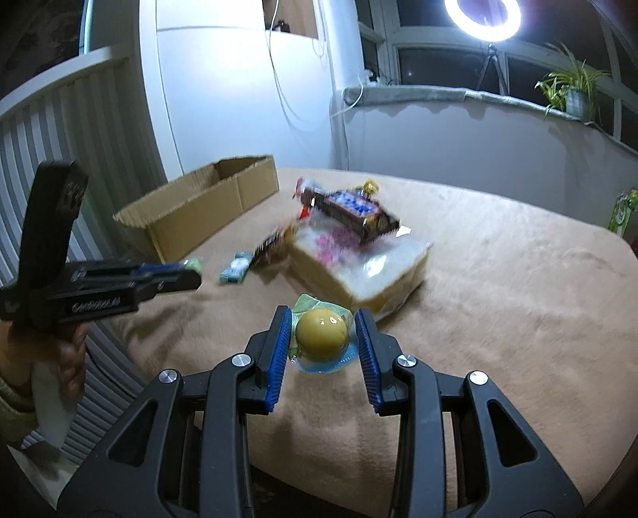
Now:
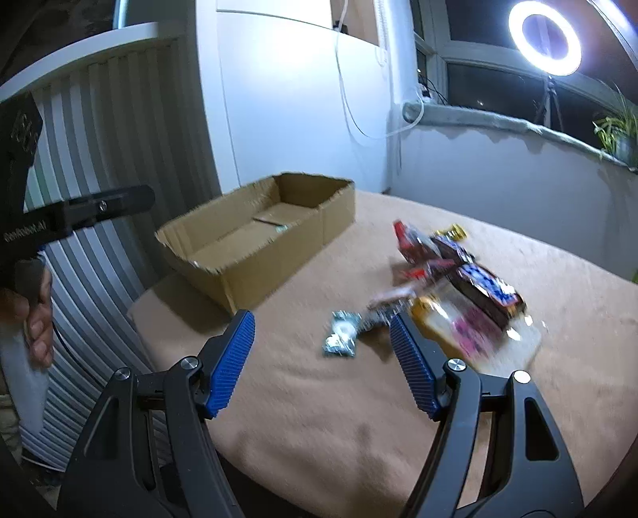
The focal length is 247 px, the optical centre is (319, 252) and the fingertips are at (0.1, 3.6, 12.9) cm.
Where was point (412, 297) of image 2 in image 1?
[286, 226]
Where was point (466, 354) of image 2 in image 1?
[326, 267]
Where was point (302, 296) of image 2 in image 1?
[217, 246]
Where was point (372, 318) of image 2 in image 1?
[257, 249]
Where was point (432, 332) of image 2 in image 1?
[298, 251]
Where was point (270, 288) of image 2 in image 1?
[194, 244]
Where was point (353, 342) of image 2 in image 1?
[243, 271]
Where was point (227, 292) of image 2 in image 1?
[156, 245]
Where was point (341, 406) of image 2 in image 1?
[222, 317]
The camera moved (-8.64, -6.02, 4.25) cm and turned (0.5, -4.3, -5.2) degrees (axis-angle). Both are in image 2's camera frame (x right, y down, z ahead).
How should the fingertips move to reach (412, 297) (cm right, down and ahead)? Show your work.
Match in image 1: (286, 226)
Lens distortion: small
Corrected for the turn = (286, 226) rotated by (-0.5, 4.3, 5.2) degrees = (307, 226)
Disparity in x = 307 - 412 = -105 px
Pixels from centre = 307 - 319 = -12 px
Depth = (focal length · move right - pixels from centre · move ahead) / disparity = (247 · (-8.64) - (-12) · 4.25) / (-105) = (-2134.08 - (-51)) / (-105) = -2083.08 / (-105) = 19.8 cm
Right of the camera ≈ 8.0 cm
Down from the camera ≈ 3.8 cm
From the fingertips = (right, down, depth) - fingertips = (8.0, 3.8, 19.8) - (0.1, 3.6, 12.9) = (7.9, 0.2, 6.9) cm
Between the fingers? no
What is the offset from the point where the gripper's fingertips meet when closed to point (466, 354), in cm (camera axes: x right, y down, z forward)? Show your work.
Match in image 1: (326, 267)
Lens distortion: too large to triangulate
Depth ≈ 13.9 cm
Right of the camera ≈ 10.2 cm
Down from the camera ≈ 7.1 cm
From the fingertips = (right, down, depth) - fingertips = (10.2, 7.1, 13.9) - (0.1, 3.6, 12.9) = (10.1, 3.5, 1.0) cm
Between the fingers? no
